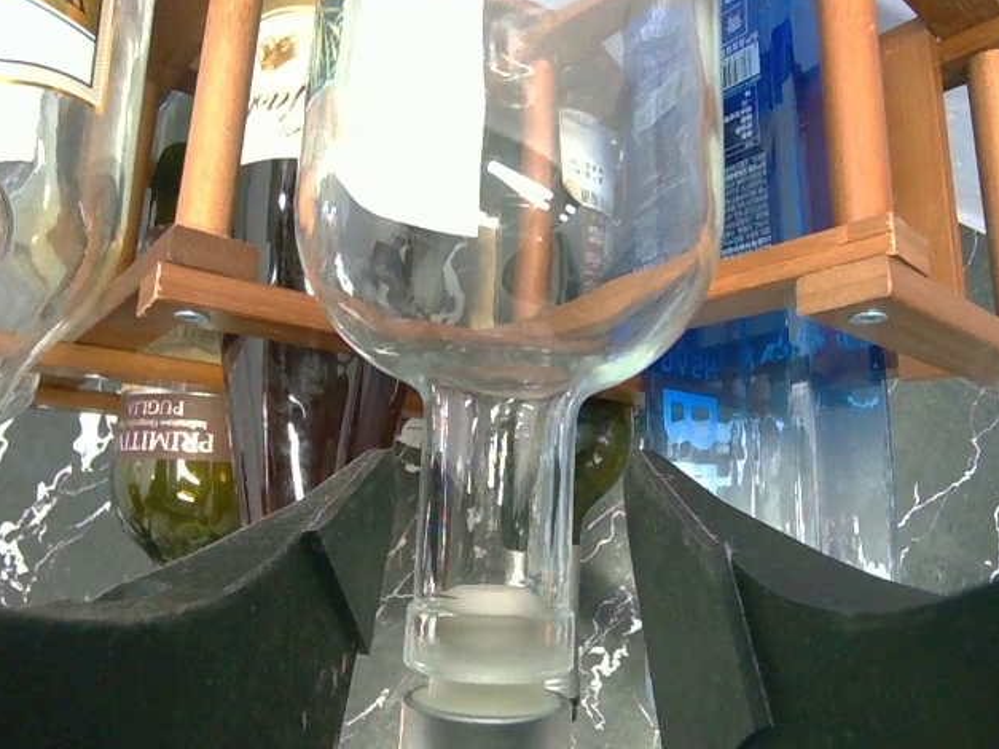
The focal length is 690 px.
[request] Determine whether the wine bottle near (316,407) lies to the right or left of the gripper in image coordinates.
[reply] Left.
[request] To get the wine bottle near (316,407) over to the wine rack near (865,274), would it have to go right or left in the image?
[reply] Right.
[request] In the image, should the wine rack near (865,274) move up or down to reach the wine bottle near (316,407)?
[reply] Down.
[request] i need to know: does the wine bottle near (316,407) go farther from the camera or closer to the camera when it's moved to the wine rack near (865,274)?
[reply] Closer.
